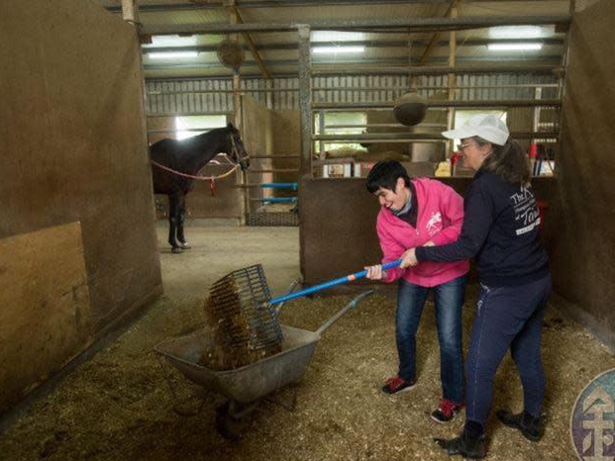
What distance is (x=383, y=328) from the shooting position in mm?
3522

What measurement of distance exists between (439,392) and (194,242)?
5.57m

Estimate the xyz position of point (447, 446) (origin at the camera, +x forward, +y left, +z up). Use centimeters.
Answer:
(204, -72, -112)

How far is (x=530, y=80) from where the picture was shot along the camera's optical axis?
1516 centimetres

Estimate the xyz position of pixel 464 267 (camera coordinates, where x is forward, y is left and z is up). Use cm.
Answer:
(220, -87, -21)

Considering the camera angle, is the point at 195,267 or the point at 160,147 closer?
the point at 195,267

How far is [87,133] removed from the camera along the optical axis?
10.0 feet

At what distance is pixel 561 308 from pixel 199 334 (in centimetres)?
333

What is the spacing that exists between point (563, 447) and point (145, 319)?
3.41m

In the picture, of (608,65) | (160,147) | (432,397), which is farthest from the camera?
(160,147)

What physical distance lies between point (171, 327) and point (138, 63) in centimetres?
255

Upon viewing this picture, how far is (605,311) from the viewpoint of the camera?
309cm

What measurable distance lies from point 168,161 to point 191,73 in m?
9.43

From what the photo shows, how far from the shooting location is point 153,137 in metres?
9.25

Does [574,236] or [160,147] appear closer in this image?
[574,236]

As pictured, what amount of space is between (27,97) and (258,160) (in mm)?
7883

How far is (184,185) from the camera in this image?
657 cm

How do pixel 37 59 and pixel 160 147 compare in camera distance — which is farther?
pixel 160 147

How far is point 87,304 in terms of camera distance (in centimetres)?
299

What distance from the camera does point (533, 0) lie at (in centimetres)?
905

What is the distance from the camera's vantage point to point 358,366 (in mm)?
2912

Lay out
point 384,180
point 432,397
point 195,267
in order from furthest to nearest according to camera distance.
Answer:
1. point 195,267
2. point 432,397
3. point 384,180

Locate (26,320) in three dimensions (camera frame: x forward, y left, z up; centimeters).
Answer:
(238, 171, -54)
